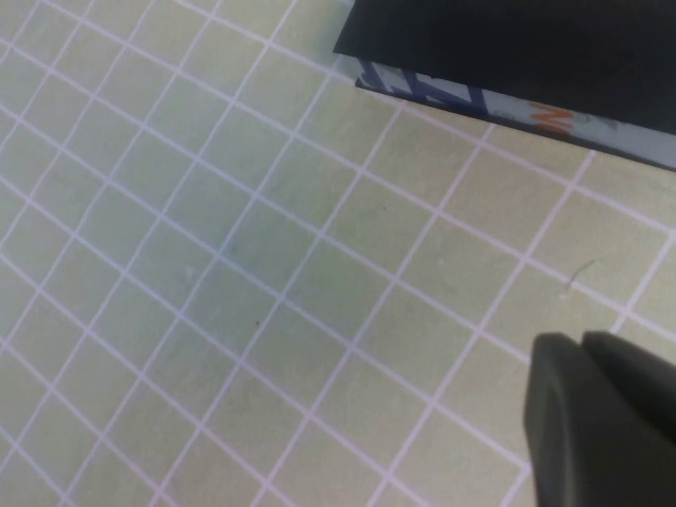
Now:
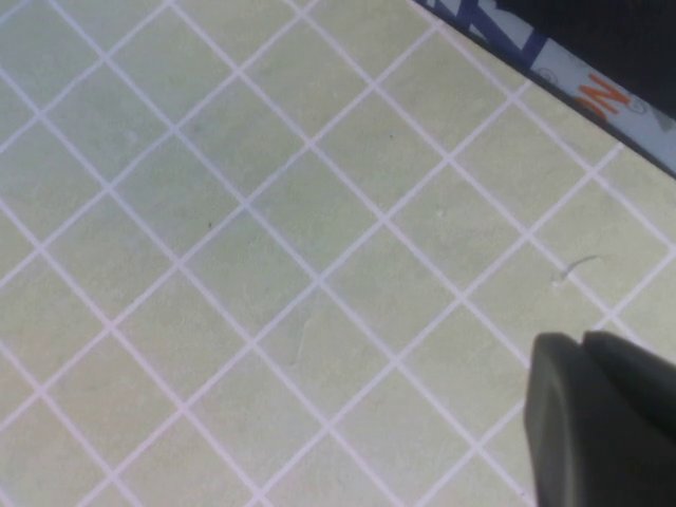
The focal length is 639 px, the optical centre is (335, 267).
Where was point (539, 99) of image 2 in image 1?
[504, 137]
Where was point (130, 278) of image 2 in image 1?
[207, 382]
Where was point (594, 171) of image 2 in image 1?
[573, 183]
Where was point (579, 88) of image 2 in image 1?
[532, 116]
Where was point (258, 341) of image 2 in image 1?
[313, 412]
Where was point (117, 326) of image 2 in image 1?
[205, 425]
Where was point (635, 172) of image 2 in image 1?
[613, 172]
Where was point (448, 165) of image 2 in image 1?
[438, 217]
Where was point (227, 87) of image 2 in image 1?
[250, 209]
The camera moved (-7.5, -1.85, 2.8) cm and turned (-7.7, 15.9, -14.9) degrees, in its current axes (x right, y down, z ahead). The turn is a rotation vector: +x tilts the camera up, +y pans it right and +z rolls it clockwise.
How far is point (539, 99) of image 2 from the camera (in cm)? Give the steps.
Same point in image 1: (504, 137)
Lens distortion: small
With the camera's turn undone = (504, 137) rotated by (7.7, -15.9, 14.9) degrees = (365, 78)
Parallax in x = 365 − 539 = -174 px
Pixels from centre = 365 − 335 = 30 px
Depth = (focal length × move right − pixels from centre × move ahead) / parallax = (639 × (-7.5) − 30 × 2.8) / (-174) = (-4792.5 − 84) / (-174) = -4876.5 / (-174) = 28.0 cm
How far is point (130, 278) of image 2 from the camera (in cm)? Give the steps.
Same point in image 1: (207, 382)
Lens distortion: small
With the camera's turn undone = (207, 382) rotated by (7.7, -15.9, 14.9) degrees = (-6, 238)
Parallax in x = -6 − 130 = -136 px
Pixels from centre = -6 − 335 = -341 px
Depth = (focal length × move right − pixels from centre × move ahead) / parallax = (639 × (-7.5) − (-341) × 2.8) / (-136) = (-4792.5 − (-954.8)) / (-136) = -3837.7 / (-136) = 28.2 cm
